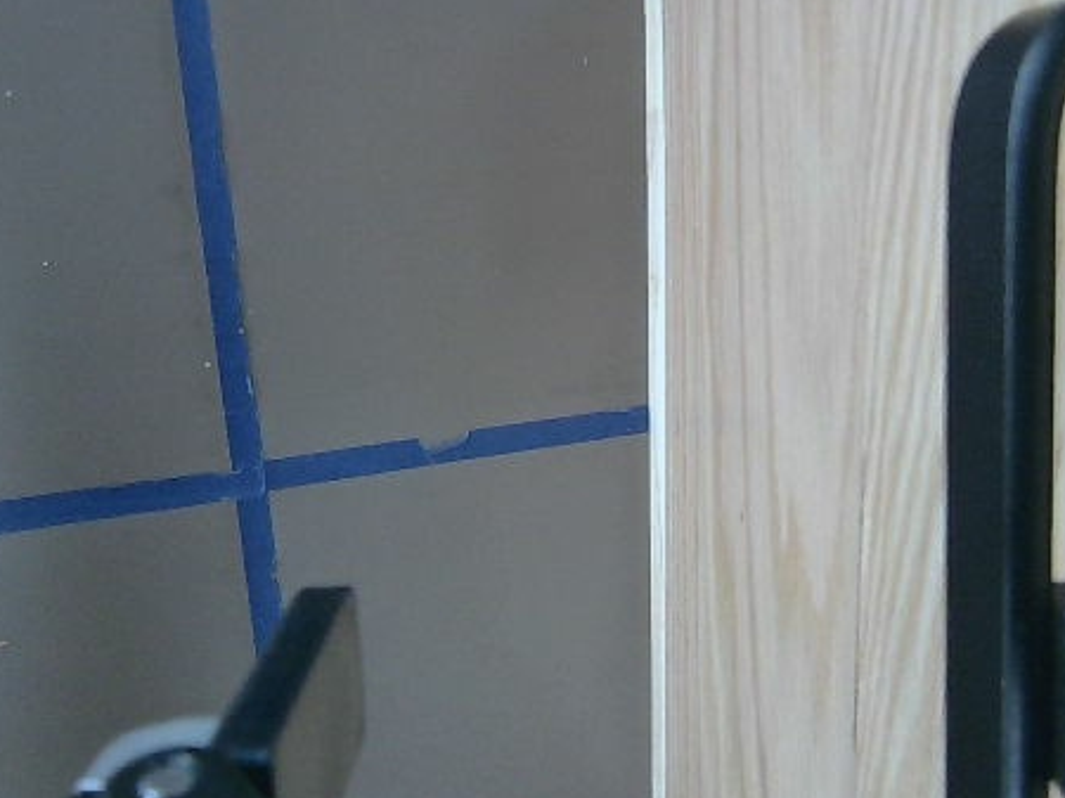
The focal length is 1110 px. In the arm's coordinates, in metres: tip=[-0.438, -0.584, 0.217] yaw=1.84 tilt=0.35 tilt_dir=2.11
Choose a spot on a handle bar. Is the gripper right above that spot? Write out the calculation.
Handle bar: pixel (992, 382)
Spot straight below the gripper: (445, 401)
Gap right in the image ≈ 0.029 m
Gap up in the image ≈ 0.037 m
Image right, in the arm's axes = (cos(yaw), sin(yaw)) = (cos(1.84), sin(1.84)) = (-0.266, 0.964)
Image up, in the arm's axes = (-sin(yaw), cos(yaw)) = (-0.964, -0.266)
Move = gap right * image right + gap up * image up = 0.029 * (-0.266, 0.964) + 0.037 * (-0.964, -0.266) = (-0.043, 0.018) m
New position = tip + move = (-0.438, -0.584) + (-0.043, 0.018) = (-0.481, -0.566) m
Length of the move = sqrt((-0.043)^2 + 0.018^2) = 0.047 m
Lined up (within 0.02 m)? 0.047 >= 0.02, so no
